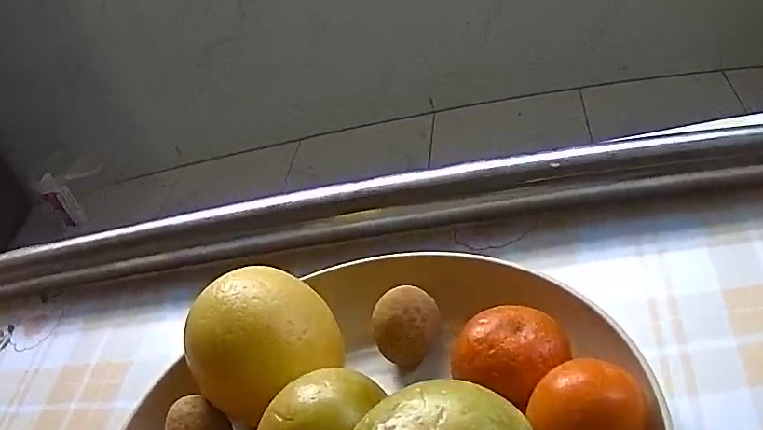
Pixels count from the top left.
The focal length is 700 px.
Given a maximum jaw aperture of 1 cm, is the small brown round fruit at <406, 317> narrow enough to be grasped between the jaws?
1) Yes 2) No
2
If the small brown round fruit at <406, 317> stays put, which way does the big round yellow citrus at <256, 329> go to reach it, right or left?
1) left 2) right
2
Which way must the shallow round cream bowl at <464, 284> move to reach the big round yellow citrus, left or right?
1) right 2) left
2
